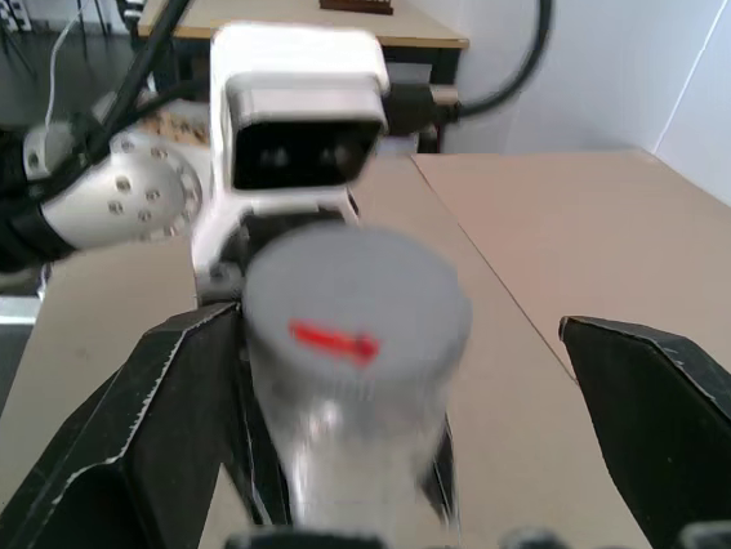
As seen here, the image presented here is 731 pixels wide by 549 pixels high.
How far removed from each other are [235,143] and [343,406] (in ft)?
0.242

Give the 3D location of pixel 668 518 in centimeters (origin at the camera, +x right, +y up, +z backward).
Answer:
(4.3, -3.5, -7.1)

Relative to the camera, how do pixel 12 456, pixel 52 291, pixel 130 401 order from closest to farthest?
1. pixel 130 401
2. pixel 12 456
3. pixel 52 291

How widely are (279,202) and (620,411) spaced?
11.3 centimetres

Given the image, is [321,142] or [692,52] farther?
[692,52]

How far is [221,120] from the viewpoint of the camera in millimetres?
133

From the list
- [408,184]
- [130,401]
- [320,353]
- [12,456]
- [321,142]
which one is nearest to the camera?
[130,401]

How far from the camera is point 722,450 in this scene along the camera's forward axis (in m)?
0.061

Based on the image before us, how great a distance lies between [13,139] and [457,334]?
0.224m

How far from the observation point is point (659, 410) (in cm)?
7.2

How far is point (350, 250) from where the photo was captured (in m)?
0.112

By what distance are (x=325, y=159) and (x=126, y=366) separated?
89 millimetres

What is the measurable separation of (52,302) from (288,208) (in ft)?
1.056

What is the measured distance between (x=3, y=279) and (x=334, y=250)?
21.3 cm

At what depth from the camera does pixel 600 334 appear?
0.088 m

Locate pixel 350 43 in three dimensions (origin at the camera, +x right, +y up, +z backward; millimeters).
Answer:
(-4, 61, -135)

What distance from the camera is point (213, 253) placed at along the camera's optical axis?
0.167 meters

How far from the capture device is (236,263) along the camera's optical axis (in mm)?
159

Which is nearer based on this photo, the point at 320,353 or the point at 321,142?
the point at 320,353

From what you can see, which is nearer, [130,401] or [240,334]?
[130,401]

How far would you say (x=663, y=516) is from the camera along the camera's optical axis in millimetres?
72

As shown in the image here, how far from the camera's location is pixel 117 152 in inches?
8.41

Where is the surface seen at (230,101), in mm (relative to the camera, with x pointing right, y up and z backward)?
(-33, 42, -123)
